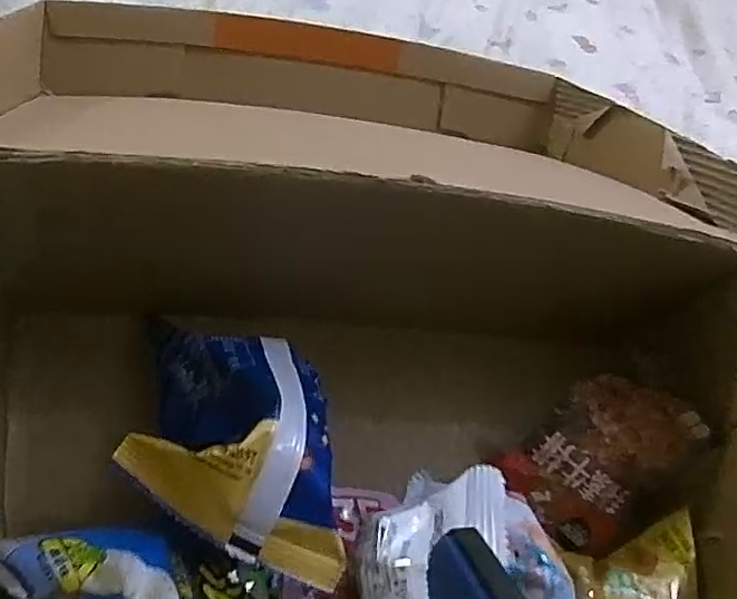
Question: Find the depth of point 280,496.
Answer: 17.8 cm

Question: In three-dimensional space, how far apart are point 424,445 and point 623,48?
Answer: 50.6 cm

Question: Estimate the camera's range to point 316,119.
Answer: 28.2 cm

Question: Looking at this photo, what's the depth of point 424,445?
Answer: 27.0 cm

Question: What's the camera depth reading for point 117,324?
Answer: 24.4 cm

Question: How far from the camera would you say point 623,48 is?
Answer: 60.6 cm

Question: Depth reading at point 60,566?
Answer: 16.6 cm

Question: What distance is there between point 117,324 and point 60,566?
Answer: 10.2 cm

